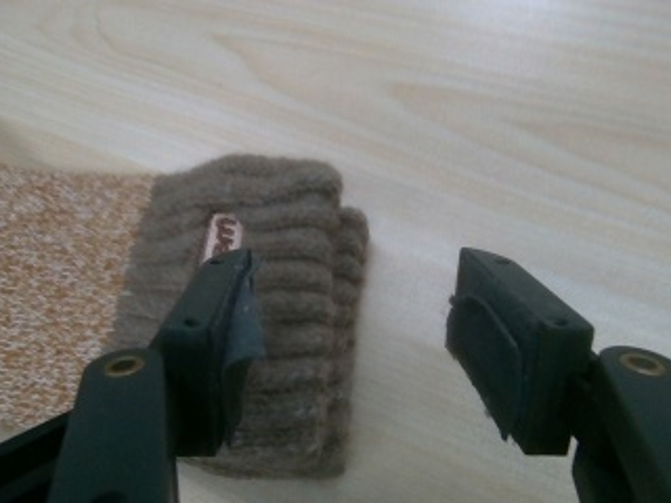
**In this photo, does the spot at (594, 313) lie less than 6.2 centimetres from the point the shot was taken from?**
Nope.

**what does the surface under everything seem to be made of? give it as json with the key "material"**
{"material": "wood or wood-look laminate"}

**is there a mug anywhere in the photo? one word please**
no

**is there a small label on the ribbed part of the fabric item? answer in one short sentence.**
yes, there's a small label with lettering on it.

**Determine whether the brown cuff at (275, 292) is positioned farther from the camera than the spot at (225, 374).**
Yep.

